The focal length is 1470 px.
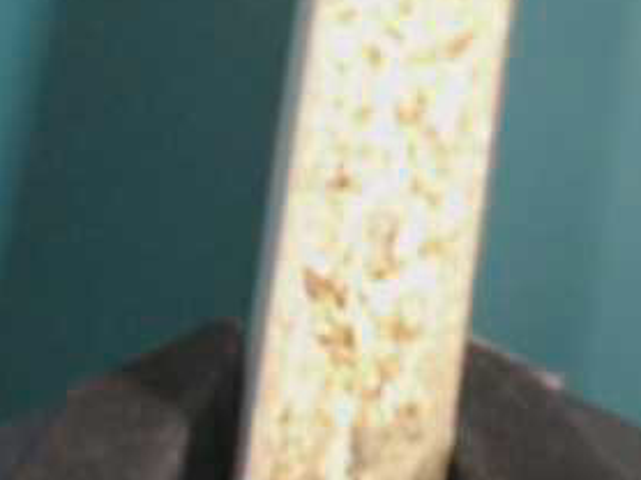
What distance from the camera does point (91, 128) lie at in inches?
7.01

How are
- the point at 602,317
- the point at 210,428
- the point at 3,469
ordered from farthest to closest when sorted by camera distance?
the point at 602,317, the point at 210,428, the point at 3,469

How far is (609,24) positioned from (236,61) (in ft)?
0.14

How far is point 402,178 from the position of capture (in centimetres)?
11.4

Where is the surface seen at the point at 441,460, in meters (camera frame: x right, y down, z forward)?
(0.009, 0.017, 0.111)

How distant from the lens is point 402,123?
0.12 m

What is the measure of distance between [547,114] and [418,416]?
0.07 meters

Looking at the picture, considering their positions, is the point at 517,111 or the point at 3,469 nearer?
the point at 3,469

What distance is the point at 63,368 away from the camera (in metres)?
0.17

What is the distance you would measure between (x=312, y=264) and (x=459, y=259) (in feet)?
0.04

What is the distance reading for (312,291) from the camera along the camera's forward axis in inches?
4.42

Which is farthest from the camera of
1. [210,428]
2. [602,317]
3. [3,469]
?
[602,317]

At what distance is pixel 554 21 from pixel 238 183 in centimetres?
4.1

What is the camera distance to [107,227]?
176mm

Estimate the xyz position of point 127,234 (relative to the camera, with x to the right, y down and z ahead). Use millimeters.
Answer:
(-23, -1, 175)

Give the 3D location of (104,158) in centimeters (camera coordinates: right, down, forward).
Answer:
(-2.6, -1.0, 17.7)

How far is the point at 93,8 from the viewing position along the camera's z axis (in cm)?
18.0

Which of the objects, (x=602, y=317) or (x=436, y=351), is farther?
(x=602, y=317)

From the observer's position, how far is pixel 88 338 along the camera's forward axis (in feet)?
0.57

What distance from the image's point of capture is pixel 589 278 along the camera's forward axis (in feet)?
0.55

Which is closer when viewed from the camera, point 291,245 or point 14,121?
point 291,245

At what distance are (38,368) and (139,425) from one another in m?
0.07
